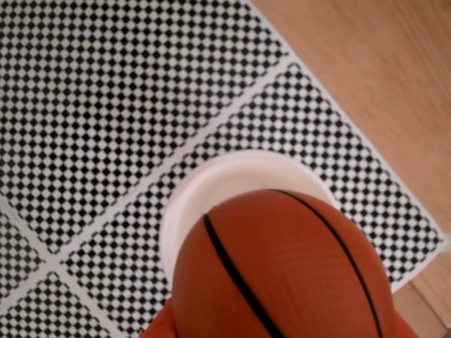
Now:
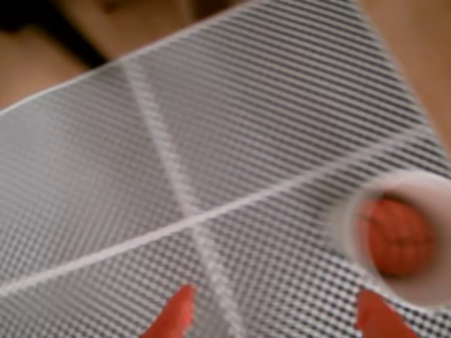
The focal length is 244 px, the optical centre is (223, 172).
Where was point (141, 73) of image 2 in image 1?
out of view
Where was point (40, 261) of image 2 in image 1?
out of view
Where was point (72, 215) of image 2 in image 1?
out of view
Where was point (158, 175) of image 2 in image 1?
out of view
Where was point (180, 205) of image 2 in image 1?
[32, 246]
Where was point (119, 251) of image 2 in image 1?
out of view
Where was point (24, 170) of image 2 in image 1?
out of view
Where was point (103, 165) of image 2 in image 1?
out of view
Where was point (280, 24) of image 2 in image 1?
out of view
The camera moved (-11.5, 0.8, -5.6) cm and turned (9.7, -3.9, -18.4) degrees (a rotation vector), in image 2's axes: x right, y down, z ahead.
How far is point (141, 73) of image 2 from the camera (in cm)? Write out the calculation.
In image 1: out of view, so can't triangulate
Depth ≈ 27.3 cm
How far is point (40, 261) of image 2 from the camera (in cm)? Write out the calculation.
In image 1: out of view, so can't triangulate
Depth ≈ 26.0 cm
